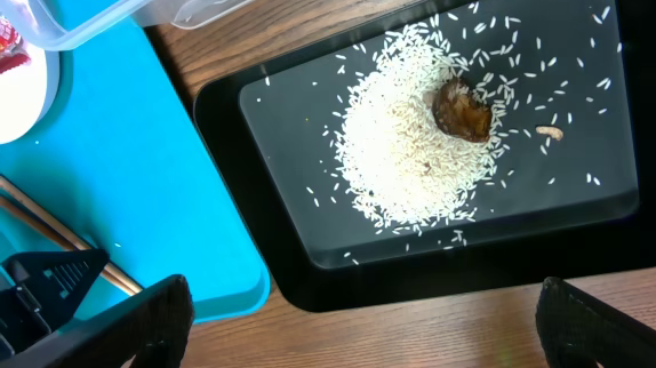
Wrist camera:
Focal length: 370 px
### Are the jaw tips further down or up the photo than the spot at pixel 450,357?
up

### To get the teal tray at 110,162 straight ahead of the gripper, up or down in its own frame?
down

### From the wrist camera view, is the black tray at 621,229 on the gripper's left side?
no

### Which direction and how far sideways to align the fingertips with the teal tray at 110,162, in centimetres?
22.1 centimetres left

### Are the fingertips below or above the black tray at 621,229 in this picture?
below

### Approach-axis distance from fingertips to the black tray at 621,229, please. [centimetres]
13.5 centimetres

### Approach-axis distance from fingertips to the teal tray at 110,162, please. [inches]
8.5 inches

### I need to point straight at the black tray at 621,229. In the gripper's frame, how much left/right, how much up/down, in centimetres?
17.3 centimetres right, 7.3 centimetres down

